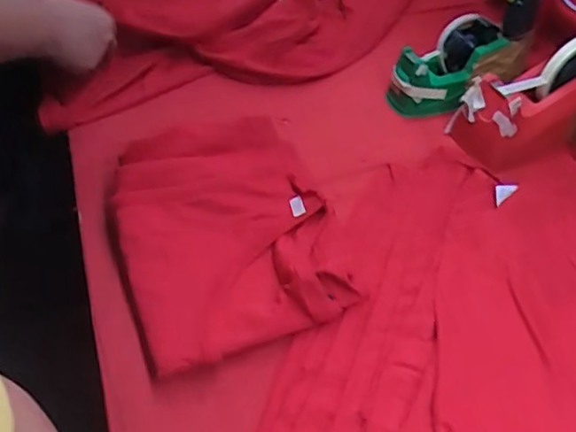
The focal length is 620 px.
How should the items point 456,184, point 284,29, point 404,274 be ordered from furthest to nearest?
point 284,29 > point 456,184 > point 404,274

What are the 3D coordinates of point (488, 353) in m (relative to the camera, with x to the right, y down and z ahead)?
(0.174, 0.119, 0.532)

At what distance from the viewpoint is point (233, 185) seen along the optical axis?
0.619 m

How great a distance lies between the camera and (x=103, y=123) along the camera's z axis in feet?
2.423

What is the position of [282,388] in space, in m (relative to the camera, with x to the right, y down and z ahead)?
(-0.005, 0.144, 0.512)

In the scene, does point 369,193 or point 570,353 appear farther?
point 369,193

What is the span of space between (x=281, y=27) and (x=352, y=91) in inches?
5.51

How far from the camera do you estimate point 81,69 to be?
0.723 m

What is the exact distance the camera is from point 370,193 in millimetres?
661

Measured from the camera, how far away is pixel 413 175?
0.673 m

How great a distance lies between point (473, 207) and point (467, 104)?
0.127m

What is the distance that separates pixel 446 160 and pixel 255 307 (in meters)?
0.283

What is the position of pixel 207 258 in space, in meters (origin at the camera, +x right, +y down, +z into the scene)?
(-0.076, 0.041, 0.584)

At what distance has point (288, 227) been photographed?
60.8cm

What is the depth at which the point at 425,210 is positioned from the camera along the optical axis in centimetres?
64.1

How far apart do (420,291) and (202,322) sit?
0.202m

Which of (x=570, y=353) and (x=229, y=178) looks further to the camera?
(x=229, y=178)

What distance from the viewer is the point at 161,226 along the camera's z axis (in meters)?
0.593

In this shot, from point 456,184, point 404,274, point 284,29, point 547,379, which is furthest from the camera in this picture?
point 284,29

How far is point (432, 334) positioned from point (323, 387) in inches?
4.35

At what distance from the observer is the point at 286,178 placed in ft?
2.090

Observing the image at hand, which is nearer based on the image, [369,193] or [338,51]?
[369,193]

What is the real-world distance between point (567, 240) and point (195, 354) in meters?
0.378
